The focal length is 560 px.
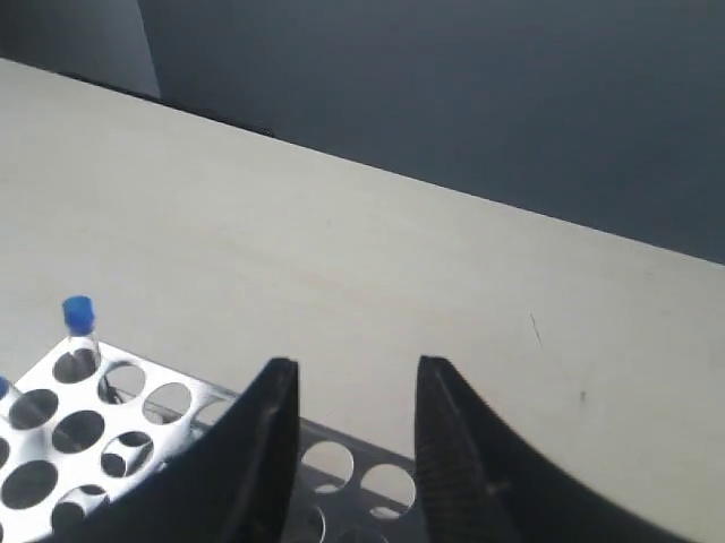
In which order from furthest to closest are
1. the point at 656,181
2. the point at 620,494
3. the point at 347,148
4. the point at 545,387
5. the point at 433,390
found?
the point at 347,148 → the point at 656,181 → the point at 545,387 → the point at 620,494 → the point at 433,390

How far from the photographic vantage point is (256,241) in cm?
47.3

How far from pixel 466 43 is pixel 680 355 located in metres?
0.490

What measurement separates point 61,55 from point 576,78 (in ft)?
3.925

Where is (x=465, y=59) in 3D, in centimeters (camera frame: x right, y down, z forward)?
(13.6, -24.9, 73.7)

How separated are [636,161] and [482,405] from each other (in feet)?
2.278

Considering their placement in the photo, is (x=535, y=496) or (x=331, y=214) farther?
(x=331, y=214)

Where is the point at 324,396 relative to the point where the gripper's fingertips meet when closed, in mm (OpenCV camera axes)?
(-23, 61, 231)

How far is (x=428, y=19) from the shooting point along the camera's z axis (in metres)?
0.732

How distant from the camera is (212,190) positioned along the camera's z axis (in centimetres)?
53.4

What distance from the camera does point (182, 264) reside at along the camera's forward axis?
0.450 meters

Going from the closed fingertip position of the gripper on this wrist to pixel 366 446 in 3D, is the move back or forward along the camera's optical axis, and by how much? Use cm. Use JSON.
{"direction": "forward", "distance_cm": 10.7}

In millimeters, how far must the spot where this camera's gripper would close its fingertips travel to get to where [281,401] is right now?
29

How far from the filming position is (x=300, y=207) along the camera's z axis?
51.3 cm

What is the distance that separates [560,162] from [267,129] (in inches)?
21.25

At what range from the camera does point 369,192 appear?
1.744 ft

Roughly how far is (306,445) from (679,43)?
598mm

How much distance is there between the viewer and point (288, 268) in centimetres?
44.6

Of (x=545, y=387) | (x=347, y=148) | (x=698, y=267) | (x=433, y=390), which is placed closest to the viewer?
(x=433, y=390)

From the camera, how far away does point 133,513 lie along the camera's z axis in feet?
0.208

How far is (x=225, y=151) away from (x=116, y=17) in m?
0.727

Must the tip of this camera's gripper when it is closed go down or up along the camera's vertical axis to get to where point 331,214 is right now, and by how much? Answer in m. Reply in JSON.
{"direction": "up", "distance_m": 0.063}

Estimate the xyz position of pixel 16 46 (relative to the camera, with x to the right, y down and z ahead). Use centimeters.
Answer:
(-87.9, -51.5, 143.5)

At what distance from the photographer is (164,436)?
0.747ft

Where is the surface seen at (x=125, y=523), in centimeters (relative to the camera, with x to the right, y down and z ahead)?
(-2.6, 3.0, 6.1)

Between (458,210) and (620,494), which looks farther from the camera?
(458,210)

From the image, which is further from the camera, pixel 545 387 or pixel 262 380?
pixel 545 387
